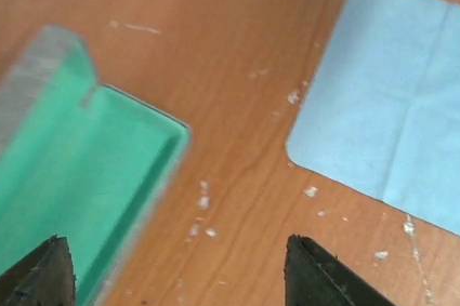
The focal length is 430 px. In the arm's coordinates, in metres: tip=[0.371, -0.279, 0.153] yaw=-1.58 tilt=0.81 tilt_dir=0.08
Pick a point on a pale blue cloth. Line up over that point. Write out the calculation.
Pale blue cloth: pixel (409, 119)
Going straight down, the gripper lands at: (202, 272)
Offset right in the picture ~ 0.120 m
Offset up in the picture ~ 0.081 m
Picture right, in the arm's axes = (cos(yaw), sin(yaw)) = (cos(-1.58), sin(-1.58)) = (-0.009, -1.000)
Picture up, in the arm's axes = (-sin(yaw), cos(yaw)) = (1.000, -0.009)
Move = offset right * picture right + offset up * picture up = 0.120 * (-0.009, -1.000) + 0.081 * (1.000, -0.009) = (0.080, -0.121) m
Target = tip + move = (0.371, -0.279) + (0.080, -0.121) = (0.451, -0.400) m
Length of the move = sqrt(0.080**2 + (-0.121)**2) = 0.145 m
Lined up already (within 0.02 m)? 0.145 >= 0.02, so no
